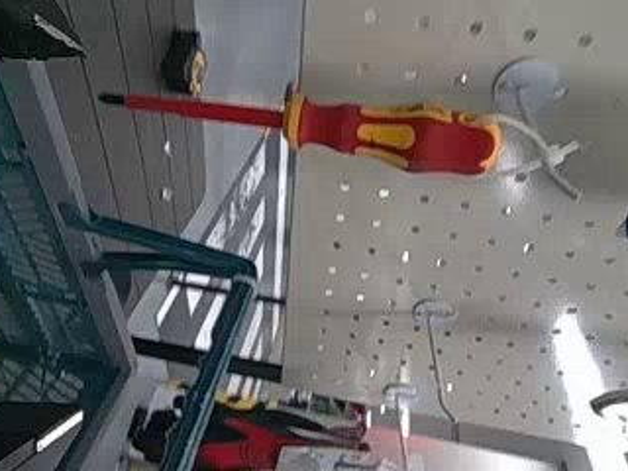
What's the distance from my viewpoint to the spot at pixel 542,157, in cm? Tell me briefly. Maybe 20.1 centimeters.
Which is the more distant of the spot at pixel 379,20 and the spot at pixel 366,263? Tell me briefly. The spot at pixel 366,263, by depth.
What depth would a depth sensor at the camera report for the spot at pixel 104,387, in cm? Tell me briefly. About 34.3 centimeters.
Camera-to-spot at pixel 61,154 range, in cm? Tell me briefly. Close to 22.8 centimeters.
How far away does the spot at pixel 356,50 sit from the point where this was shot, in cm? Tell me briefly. Around 25.7 centimeters.
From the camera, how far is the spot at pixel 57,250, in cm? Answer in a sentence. That's 27.6 centimeters.
